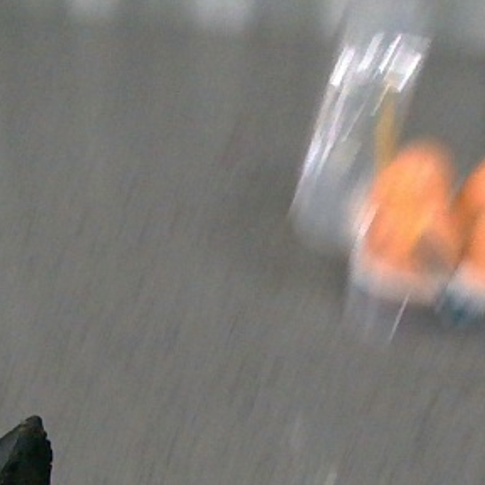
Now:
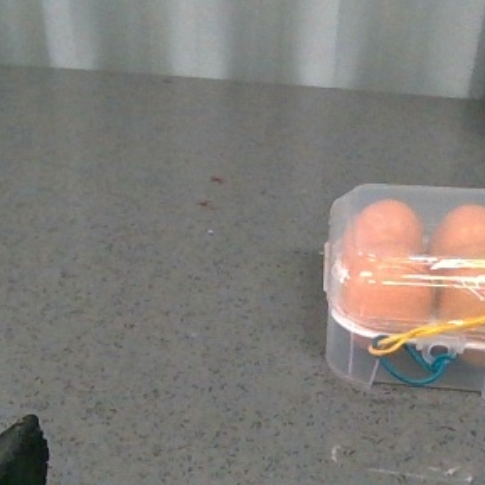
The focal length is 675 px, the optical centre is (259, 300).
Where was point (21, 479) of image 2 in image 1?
on the gripper
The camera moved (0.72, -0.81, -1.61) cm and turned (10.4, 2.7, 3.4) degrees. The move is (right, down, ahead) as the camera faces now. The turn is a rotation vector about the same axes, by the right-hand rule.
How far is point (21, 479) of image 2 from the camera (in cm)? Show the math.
Match in image 1: it moves with the camera, so can't triangulate
Depth ≈ 8.9 cm
